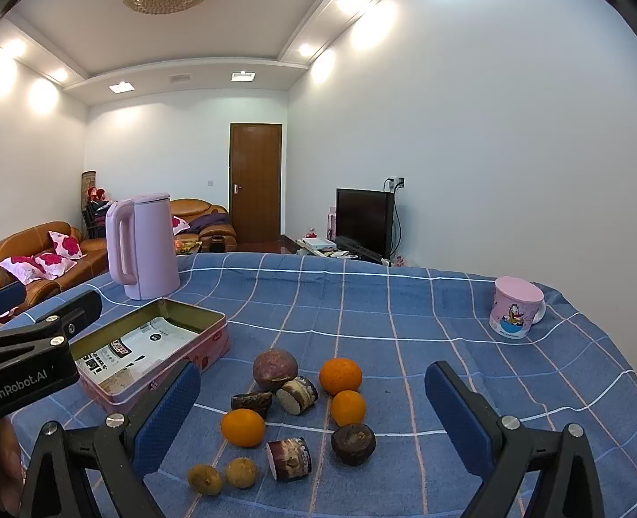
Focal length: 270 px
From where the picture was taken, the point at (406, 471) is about 16.9 cm away.
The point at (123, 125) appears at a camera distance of 321.4 cm.
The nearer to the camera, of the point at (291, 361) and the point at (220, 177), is the point at (291, 361).
